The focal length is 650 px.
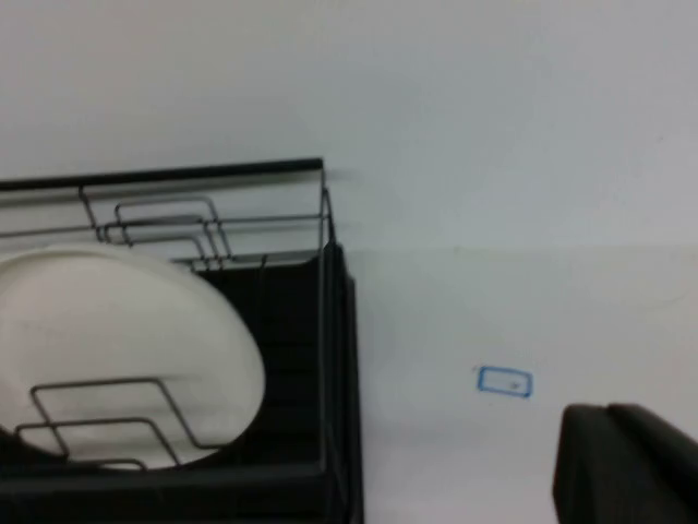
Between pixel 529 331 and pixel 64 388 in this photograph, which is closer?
pixel 64 388

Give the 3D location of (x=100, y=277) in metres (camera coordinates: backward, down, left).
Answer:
(-0.340, 0.004, 0.123)

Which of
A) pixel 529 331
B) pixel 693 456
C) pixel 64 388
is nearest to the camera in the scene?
pixel 693 456

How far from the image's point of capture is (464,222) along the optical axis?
55.6 cm

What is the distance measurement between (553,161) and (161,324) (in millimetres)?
322

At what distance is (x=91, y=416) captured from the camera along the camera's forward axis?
1.241ft

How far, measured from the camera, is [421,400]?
0.477 metres

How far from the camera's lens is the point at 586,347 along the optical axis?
0.496 metres

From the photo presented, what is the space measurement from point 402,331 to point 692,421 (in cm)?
20.8

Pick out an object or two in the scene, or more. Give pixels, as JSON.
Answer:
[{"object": "rack", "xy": [328, 329]}]

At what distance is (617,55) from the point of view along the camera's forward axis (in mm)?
441

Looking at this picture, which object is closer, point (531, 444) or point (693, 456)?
point (693, 456)

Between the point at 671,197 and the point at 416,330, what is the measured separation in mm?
225

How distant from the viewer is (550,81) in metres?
0.460

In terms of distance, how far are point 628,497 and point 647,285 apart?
19.47 inches

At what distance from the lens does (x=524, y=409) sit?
1.527 feet

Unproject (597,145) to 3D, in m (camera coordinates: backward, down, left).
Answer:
(-0.491, -0.092, -0.191)

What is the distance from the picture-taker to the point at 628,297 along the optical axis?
525 millimetres
